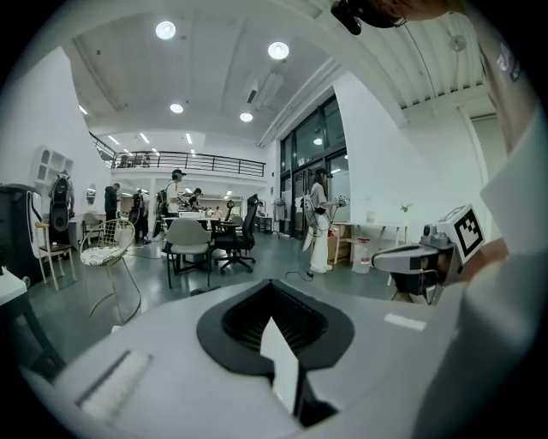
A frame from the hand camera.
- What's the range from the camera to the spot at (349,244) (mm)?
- about 2354 millimeters
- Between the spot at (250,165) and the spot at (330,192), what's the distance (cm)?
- about 412.1 centimeters
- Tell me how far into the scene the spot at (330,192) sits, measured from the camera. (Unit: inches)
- about 133.9 inches
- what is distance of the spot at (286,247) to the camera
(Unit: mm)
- about 3322 millimeters
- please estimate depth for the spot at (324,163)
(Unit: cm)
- about 340.5 centimeters
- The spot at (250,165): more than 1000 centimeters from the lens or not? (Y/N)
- N
